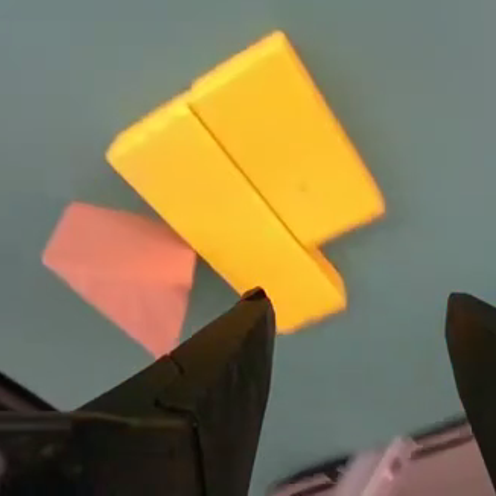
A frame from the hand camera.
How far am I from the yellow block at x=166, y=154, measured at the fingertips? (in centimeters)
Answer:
7.1
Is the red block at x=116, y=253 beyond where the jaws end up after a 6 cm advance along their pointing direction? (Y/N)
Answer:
N
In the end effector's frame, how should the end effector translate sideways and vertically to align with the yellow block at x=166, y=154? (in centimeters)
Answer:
left: 5.3, up: 2.7
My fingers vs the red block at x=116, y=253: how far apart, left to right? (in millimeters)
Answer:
left: 73
